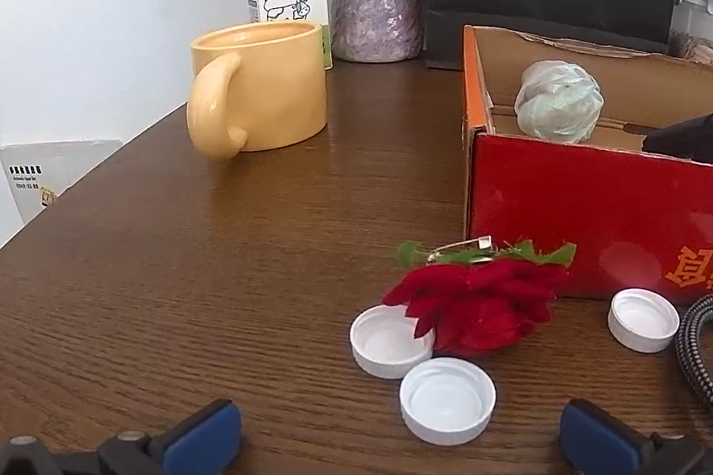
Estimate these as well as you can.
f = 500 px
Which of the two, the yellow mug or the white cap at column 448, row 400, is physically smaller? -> white cap
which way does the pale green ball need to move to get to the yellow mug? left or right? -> left
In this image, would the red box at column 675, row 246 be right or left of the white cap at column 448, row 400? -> right
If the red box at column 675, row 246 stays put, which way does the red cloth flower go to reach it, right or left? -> right
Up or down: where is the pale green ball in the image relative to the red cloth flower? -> up
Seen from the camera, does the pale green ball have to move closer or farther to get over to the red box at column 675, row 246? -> closer
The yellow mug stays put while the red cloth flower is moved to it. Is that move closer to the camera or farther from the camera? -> farther
